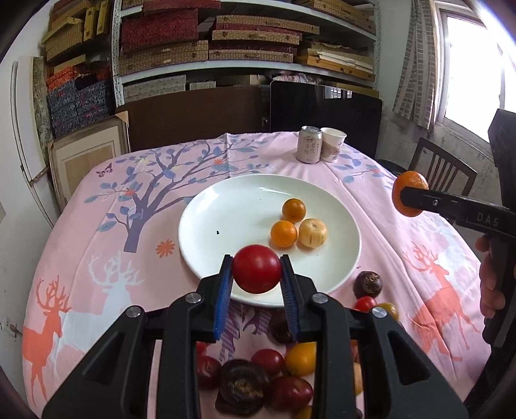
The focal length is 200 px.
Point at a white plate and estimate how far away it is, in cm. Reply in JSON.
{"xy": [233, 214], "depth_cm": 32.3}
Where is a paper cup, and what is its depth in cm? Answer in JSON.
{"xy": [334, 137], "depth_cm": 46.4}
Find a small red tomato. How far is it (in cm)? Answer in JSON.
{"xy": [271, 360], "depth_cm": 14.3}
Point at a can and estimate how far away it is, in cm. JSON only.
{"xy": [310, 136], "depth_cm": 46.1}
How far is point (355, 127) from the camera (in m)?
1.269
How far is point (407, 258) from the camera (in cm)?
25.0
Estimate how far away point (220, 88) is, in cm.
99.3
